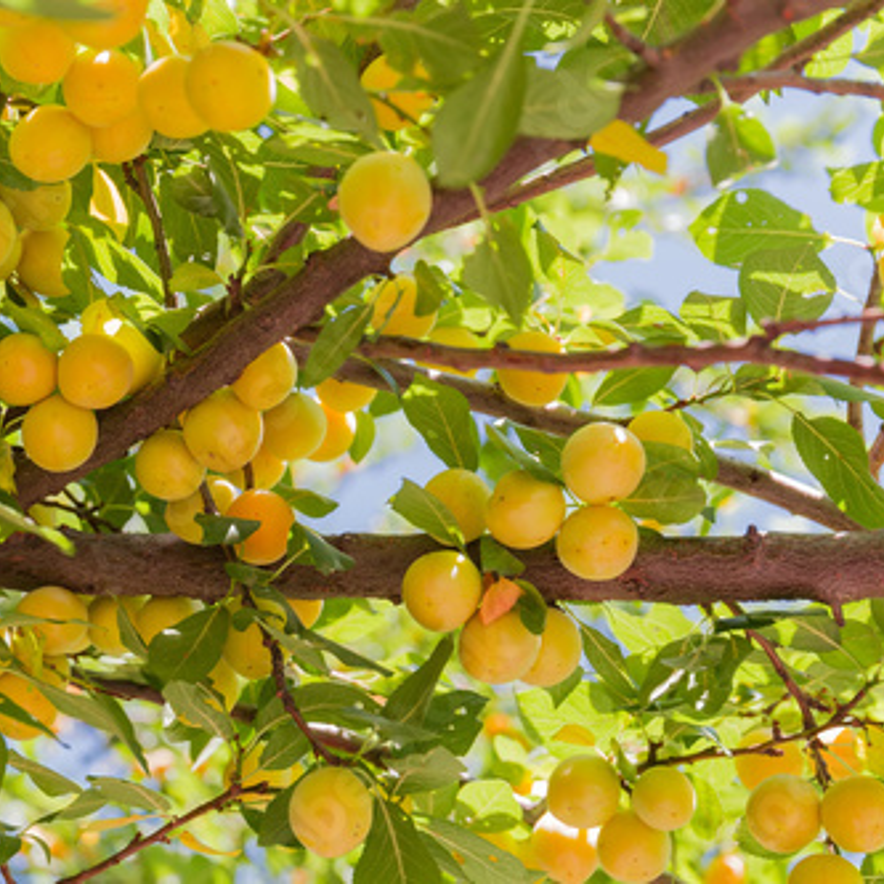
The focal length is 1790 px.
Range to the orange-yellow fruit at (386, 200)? The orange-yellow fruit at (386, 200) sits about 46.4 centimeters away.
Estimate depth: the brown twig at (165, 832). 58.5 centimeters.
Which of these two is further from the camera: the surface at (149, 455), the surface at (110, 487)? I think the surface at (110, 487).
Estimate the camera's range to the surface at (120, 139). Its depth is about 53.7 centimeters.
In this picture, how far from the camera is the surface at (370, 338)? 51.8 centimeters from the camera.
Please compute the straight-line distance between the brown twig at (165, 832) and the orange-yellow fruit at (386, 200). Just about 23.4 centimeters.
